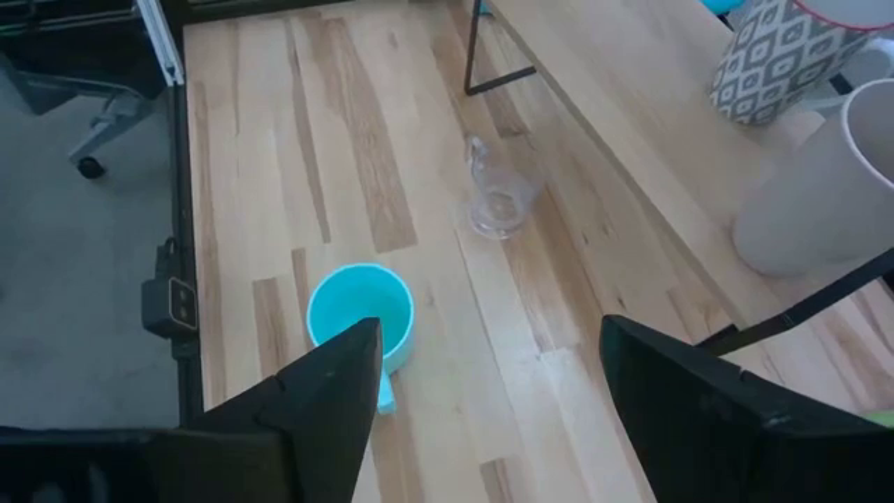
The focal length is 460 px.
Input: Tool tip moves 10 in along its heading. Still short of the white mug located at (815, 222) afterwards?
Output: nope
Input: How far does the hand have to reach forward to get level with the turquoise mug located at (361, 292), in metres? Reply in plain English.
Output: Depth-wise, along the approach, the turquoise mug located at (361, 292) lies in front of the fingers by 0.269 m.
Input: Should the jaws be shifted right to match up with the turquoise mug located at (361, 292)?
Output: nope
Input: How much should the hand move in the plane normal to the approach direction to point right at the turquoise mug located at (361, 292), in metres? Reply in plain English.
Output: The in-plane displacement from the gripper axis to the turquoise mug located at (361, 292) amounts to 0.089 m left and 0.119 m down.
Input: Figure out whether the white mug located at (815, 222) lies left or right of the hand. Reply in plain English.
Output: Relative to the end effector, the white mug located at (815, 222) falls on the right.
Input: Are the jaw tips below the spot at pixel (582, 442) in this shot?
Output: Nope.
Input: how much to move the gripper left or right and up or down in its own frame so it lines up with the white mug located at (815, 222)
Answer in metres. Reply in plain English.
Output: Aligning the claw with the white mug located at (815, 222) in the gripper frame takes 0.206 m right and 0.021 m down.
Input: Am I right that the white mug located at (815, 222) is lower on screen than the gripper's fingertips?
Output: Nope.
